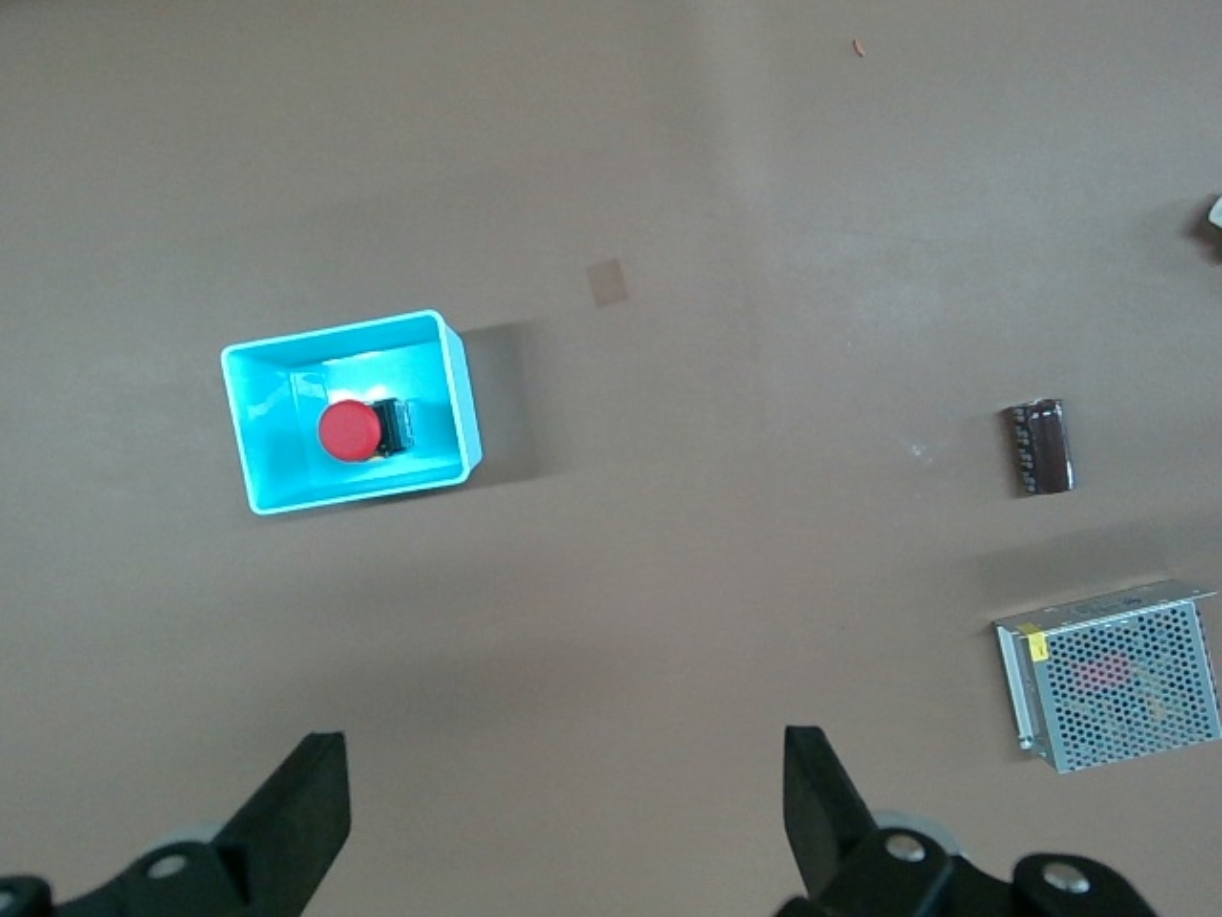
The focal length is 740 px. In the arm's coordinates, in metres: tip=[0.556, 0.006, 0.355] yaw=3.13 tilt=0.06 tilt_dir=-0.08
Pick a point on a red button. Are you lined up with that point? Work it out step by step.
Red button: pixel (350, 428)
Spot straight below the gripper: (634, 510)
Error right in the picture ≈ -0.171 m
Error up in the picture ≈ 0.065 m
Picture right, in the arm's axes = (cos(yaw), sin(yaw)) = (cos(3.13), sin(3.13)) = (-1.000, 0.012)
Picture up, in the arm's axes = (-sin(yaw), cos(yaw)) = (-0.012, -1.000)
Move = error right · picture right + error up · picture up = -0.171 · (-1.000, 0.012) + 0.065 · (-0.012, -1.000) = (0.170, -0.067) m
Goal = tip + move = (0.556, 0.006) + (0.170, -0.067) = (0.726, -0.061) m
Length of the move = √(0.170² + (-0.067)²) = 0.183 m
Lined up (within 0.02 m)? 0.183 ≥ 0.02, so no
